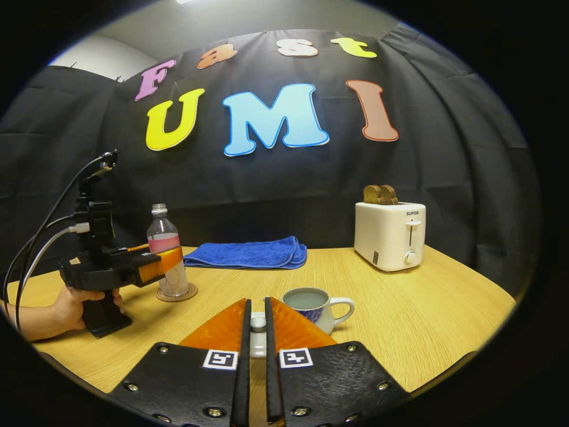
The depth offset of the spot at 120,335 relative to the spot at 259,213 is -458 millimetres.
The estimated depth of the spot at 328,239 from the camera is 591 millimetres.
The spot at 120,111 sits 546 millimetres from the camera.
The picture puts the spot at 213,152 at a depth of 580 millimetres.
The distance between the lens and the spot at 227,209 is 602 millimetres.
